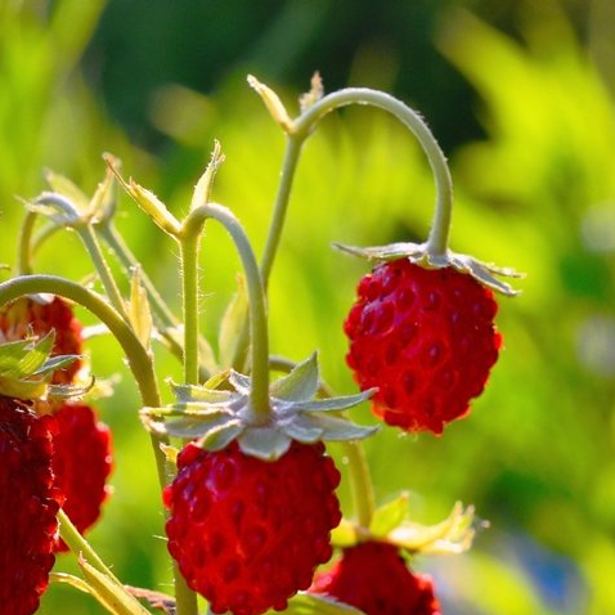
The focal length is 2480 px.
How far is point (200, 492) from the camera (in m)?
0.151
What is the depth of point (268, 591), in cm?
15.0
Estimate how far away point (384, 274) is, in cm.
16.7
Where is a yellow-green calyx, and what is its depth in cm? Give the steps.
Position in the image: (243, 427)
Edges: (142, 416), (373, 427)
Apparent size = √((373 - 142)² + (427 - 416)²) = 231 px
True size ≈ 1.4 cm
Depth = focal length × true size / apparent size = 2480 × 1.4 / 231 = 15.0 cm
